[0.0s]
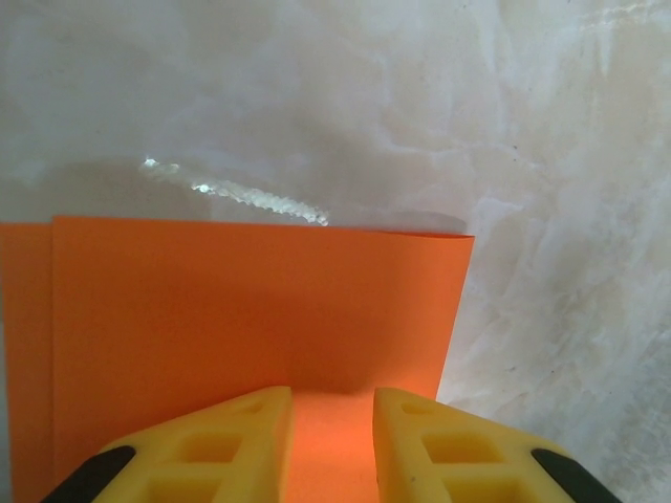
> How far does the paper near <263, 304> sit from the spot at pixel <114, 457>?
3.5 centimeters.
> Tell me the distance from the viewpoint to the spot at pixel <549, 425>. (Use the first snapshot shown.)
18.0 centimeters.
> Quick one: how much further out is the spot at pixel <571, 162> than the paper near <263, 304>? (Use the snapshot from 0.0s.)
4.7 centimeters.
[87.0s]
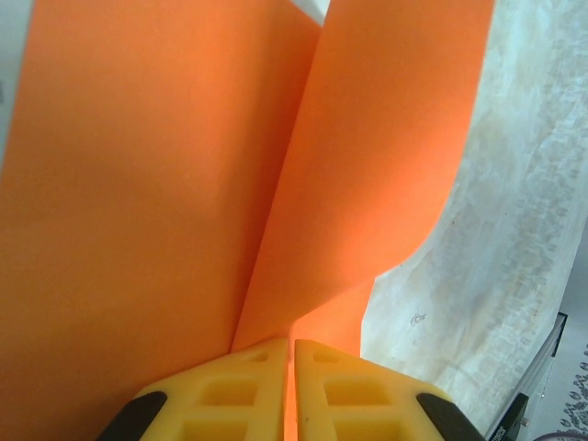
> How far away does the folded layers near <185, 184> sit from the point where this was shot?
6.4 centimeters.
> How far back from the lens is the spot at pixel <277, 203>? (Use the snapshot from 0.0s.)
7.8 centimeters.
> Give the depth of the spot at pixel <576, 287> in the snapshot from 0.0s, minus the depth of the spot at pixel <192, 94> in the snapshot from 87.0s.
9.4 centimeters.
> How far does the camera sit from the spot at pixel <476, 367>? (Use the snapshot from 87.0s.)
24.9 centimeters.
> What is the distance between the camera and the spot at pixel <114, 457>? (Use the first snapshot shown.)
6.0 centimeters.
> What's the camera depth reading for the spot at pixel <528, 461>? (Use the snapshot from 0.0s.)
6.0 centimeters.
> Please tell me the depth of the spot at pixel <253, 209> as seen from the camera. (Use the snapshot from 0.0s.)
7.6 centimeters.
